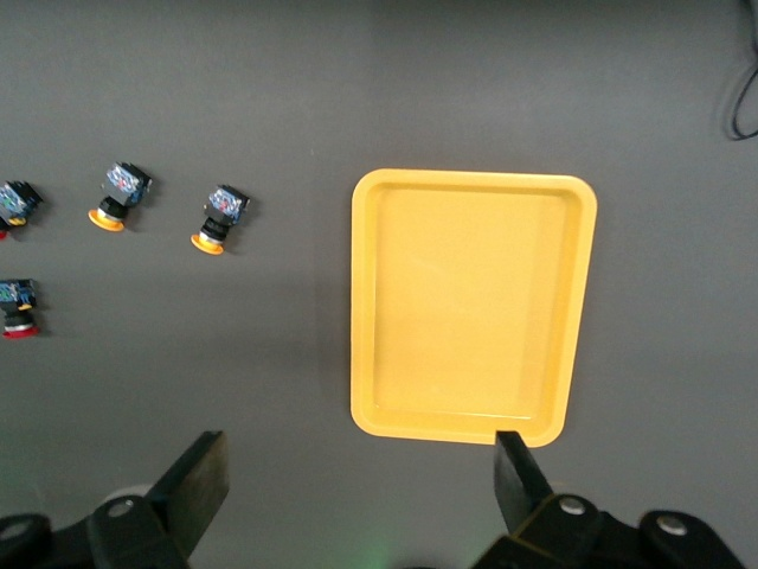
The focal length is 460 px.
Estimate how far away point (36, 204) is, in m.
0.58
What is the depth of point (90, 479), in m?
0.70
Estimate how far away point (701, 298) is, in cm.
53.2
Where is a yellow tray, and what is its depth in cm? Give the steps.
Pixel: (471, 260)
Edge pixels: (352, 303), (580, 311)
Span in pixels = sqrt((580 - 352)**2 + (311 - 303)**2) = 228 px
Actual span ~ 26.5 cm
Depth = focal length * actual span / span in pixels = 460 * 26.5 / 228 = 53.5 cm
